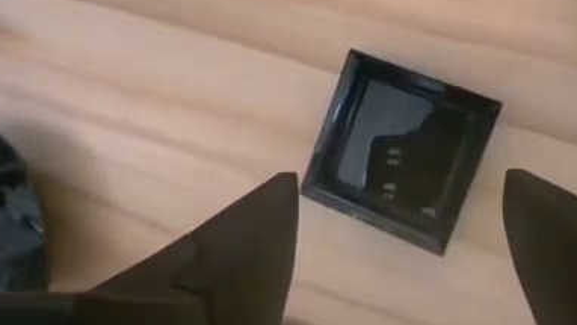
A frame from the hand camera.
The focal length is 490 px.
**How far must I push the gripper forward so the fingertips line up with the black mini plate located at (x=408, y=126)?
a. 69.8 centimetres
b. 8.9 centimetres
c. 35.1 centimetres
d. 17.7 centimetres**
b

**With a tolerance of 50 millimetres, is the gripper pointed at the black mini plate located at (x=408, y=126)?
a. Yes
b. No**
a

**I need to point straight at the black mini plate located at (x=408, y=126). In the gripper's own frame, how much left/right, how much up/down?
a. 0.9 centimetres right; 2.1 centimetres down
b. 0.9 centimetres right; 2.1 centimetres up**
a

